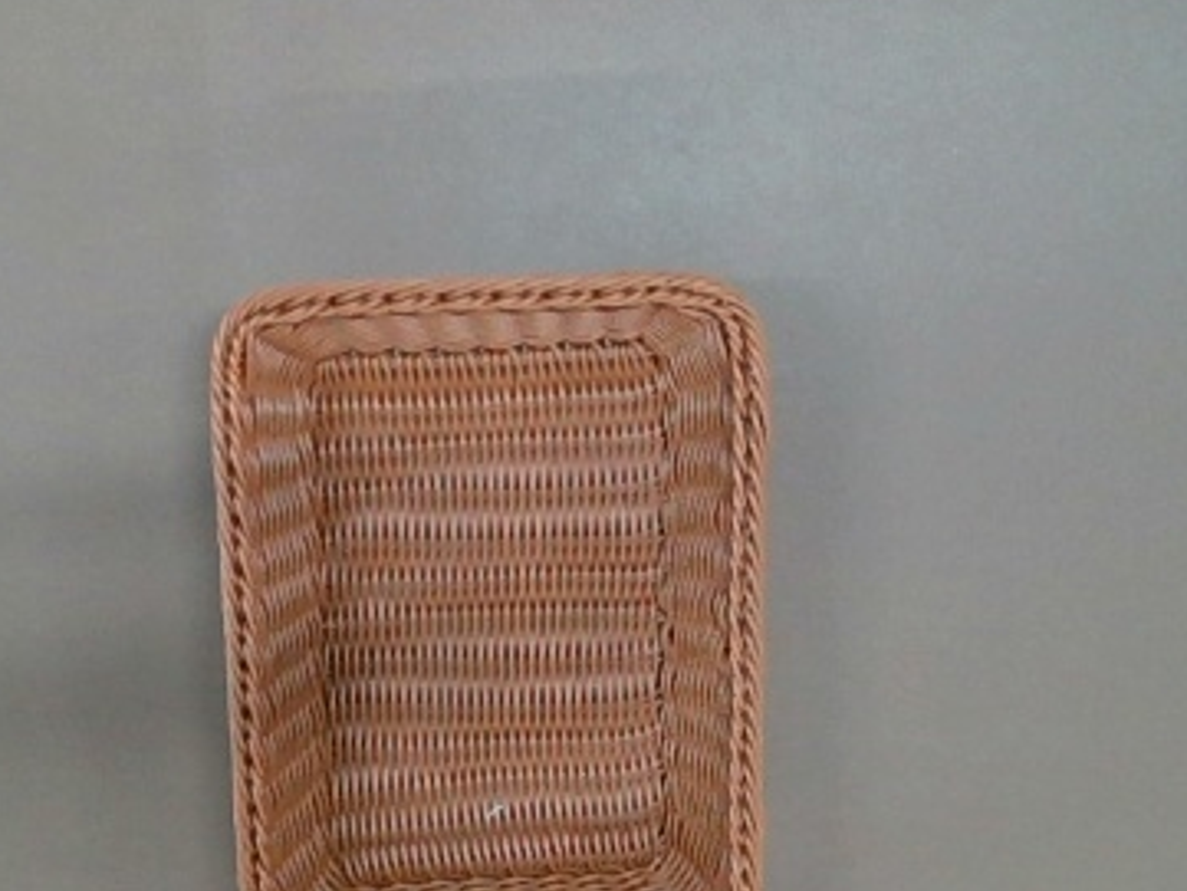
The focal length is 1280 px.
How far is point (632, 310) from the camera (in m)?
0.567
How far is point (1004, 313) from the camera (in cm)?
60.2
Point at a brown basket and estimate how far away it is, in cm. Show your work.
Pixel: (488, 478)
Edges: (228, 648), (757, 630)
Size in the image = √((757 − 228)² + (648 − 630)²) = 529 px
Real size ≈ 23.9 cm
Depth = focal length × real size ÷ size in the image = 1280 × 23.9 ÷ 529 = 57.8 cm
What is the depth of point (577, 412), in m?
0.610
